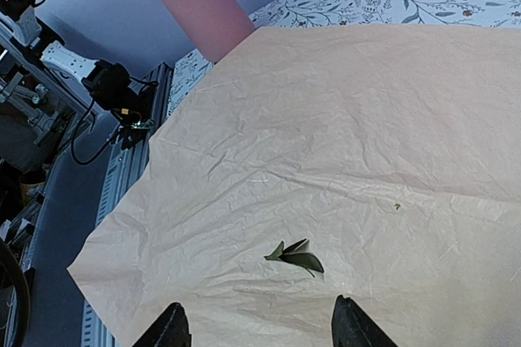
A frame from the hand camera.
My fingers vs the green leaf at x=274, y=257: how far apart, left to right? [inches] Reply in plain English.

My estimate is 0.6 in to the right.

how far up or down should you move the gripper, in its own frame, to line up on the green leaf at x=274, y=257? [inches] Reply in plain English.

Go 4.0 in down.

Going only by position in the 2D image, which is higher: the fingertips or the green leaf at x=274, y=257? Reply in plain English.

The green leaf at x=274, y=257 is higher in the 2D image.

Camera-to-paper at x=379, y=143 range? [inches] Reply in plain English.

Estimated at 11.0 in.

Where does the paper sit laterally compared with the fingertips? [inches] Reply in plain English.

My estimate is 4.8 in to the right.

